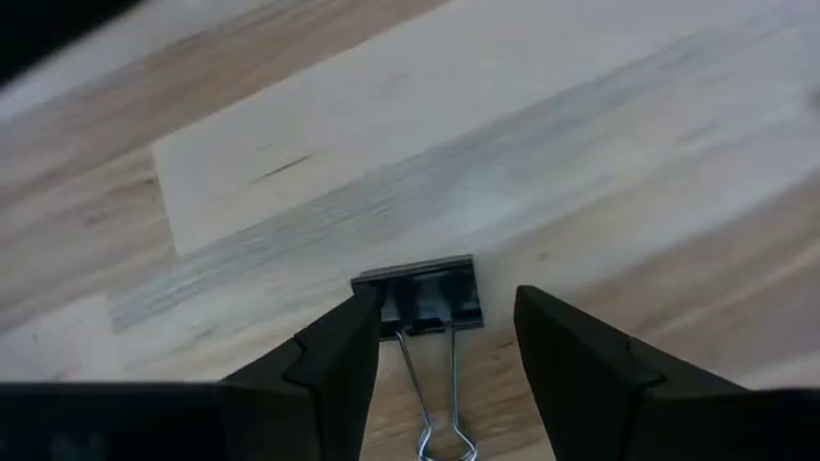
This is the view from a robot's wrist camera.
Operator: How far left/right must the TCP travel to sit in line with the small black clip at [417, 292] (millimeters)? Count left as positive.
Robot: 9
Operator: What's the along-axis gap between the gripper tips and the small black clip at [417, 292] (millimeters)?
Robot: 9
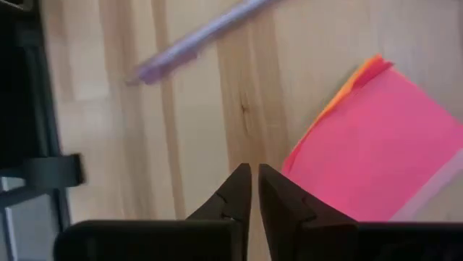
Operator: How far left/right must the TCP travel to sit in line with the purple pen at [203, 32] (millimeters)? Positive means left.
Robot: 29
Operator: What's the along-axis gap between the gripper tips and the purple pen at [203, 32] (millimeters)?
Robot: 70
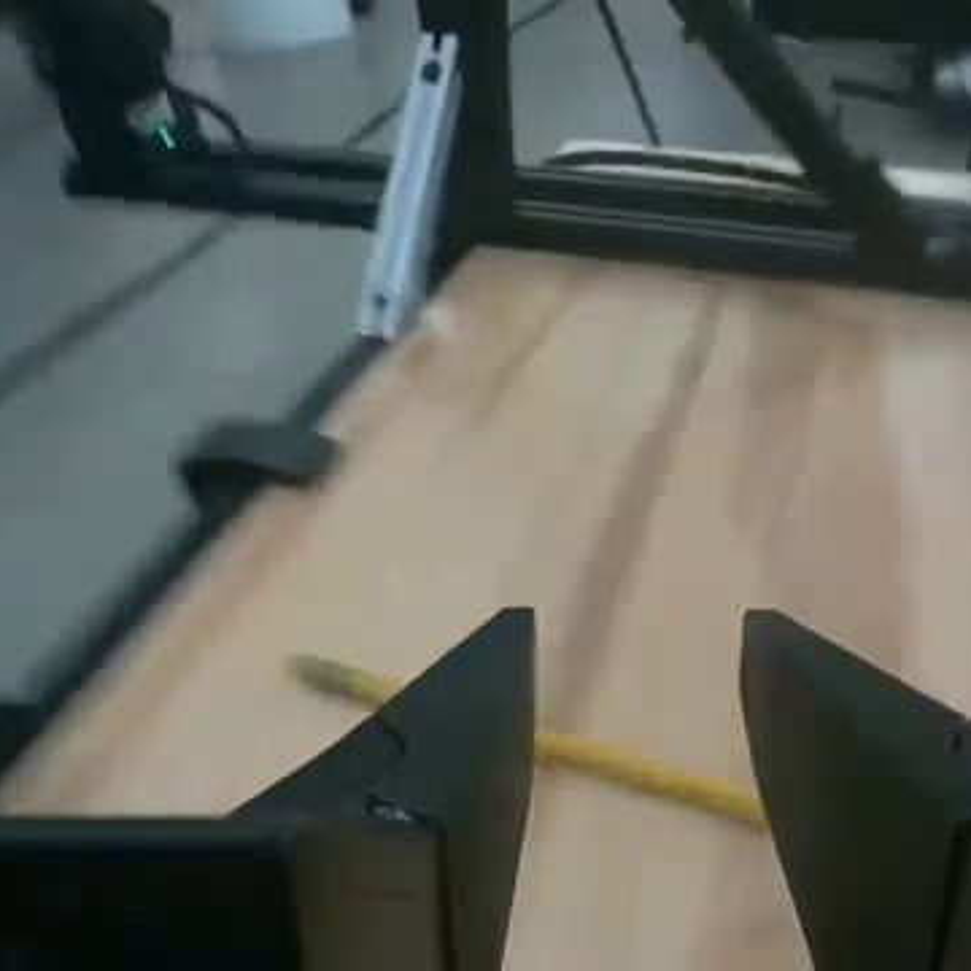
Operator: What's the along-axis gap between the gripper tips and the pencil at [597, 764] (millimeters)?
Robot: 99
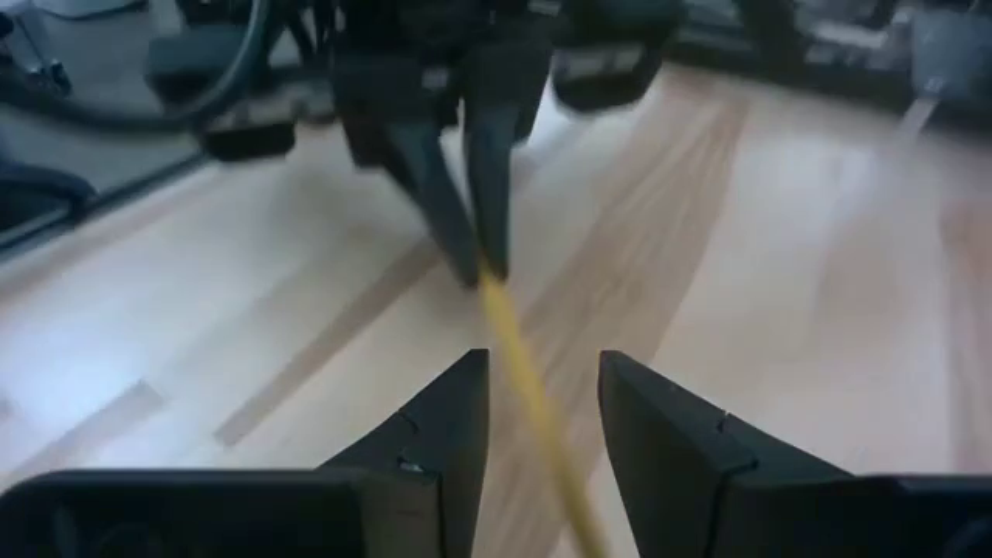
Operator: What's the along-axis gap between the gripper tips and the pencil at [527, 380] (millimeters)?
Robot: 45
